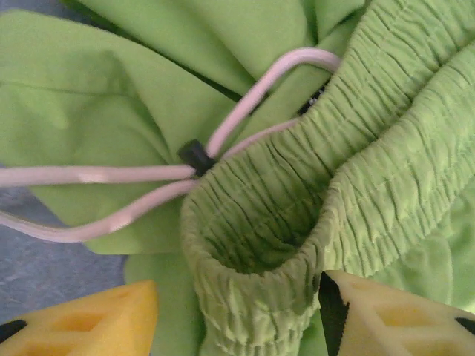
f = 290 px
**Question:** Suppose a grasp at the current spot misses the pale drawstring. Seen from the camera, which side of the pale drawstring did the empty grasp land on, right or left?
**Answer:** right

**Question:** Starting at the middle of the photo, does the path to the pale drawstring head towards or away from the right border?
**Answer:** away from

